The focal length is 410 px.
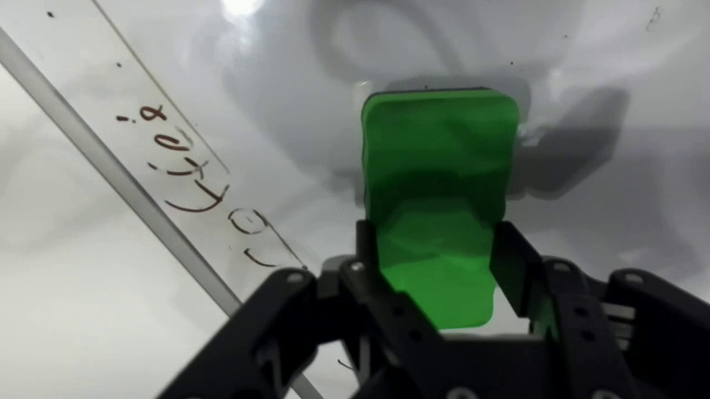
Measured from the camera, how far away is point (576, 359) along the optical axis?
78mm

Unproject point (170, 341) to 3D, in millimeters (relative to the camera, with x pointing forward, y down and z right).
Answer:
(264, 91, -122)

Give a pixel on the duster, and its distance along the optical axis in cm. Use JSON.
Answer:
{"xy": [441, 127], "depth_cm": 14.4}

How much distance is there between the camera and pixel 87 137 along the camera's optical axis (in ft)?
0.666

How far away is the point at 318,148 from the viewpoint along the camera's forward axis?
187mm

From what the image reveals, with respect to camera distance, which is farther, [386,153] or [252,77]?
[252,77]

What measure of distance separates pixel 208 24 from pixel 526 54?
0.421 feet

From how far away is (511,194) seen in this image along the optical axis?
0.184 metres

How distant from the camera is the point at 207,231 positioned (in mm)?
218

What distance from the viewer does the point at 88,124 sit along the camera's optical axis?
19.9 cm

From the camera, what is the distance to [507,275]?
0.485 feet

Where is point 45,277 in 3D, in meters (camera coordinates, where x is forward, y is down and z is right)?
(0.256, 0.048, -0.197)

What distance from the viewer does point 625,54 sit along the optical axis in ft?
0.498

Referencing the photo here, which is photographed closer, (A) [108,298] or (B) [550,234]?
(B) [550,234]

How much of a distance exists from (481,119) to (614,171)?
7.3 cm

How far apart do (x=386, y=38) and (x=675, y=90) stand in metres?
0.112

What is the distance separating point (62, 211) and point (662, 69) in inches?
11.63

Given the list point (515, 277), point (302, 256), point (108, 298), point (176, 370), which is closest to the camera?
point (515, 277)
